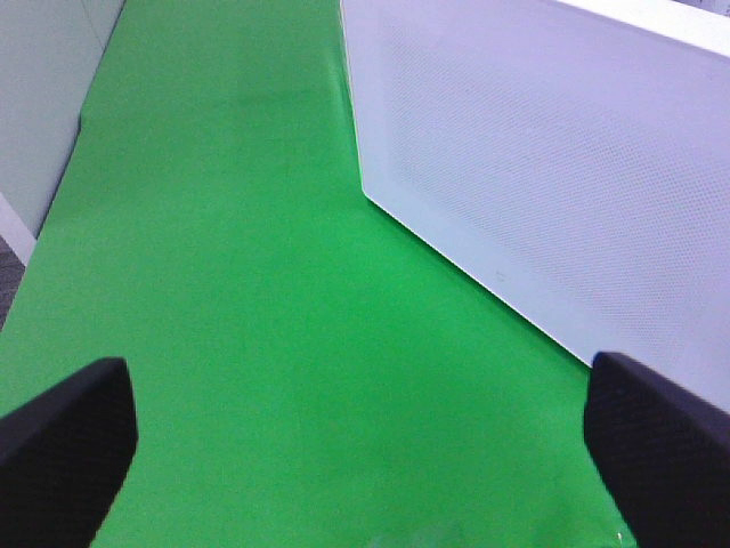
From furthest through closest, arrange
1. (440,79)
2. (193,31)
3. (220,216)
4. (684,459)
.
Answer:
1. (193,31)
2. (220,216)
3. (440,79)
4. (684,459)

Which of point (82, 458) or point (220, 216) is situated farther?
point (220, 216)

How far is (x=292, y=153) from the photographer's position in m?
0.630

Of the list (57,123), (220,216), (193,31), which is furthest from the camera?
(193,31)

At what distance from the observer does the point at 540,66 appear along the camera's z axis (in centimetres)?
30.9

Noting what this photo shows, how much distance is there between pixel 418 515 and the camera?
354mm

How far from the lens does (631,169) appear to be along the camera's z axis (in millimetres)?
295

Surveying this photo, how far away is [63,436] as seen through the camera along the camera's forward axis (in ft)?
0.307

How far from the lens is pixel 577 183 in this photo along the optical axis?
12.96 inches

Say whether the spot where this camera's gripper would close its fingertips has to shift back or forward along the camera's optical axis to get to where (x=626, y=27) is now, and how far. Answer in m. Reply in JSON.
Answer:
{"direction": "forward", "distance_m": 0.139}

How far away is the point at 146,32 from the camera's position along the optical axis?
0.883 m

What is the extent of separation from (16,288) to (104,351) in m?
0.179

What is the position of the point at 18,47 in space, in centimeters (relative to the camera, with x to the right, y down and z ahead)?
(-37.1, -21.8, 61.3)

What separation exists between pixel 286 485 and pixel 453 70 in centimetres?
29.3

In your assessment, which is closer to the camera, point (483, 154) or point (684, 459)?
point (684, 459)

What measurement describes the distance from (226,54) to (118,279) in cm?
42.0

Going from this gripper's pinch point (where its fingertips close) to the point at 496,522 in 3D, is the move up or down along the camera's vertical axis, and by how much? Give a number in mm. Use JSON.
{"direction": "down", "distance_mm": 135}

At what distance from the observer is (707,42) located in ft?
0.782

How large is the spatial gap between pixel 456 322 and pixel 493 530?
15.5 cm

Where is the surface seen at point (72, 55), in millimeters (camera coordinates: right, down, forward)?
(-379, -253, 743)

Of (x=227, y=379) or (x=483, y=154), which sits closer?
(x=483, y=154)

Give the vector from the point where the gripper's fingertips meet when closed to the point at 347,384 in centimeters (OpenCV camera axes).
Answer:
(-1.2, 7.0, 30.3)

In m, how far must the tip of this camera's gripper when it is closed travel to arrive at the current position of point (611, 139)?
0.235

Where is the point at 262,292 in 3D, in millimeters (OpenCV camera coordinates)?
(-88, 38, 494)

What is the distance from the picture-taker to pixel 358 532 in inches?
13.81

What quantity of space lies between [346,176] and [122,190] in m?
0.245

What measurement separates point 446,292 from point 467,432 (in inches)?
4.85
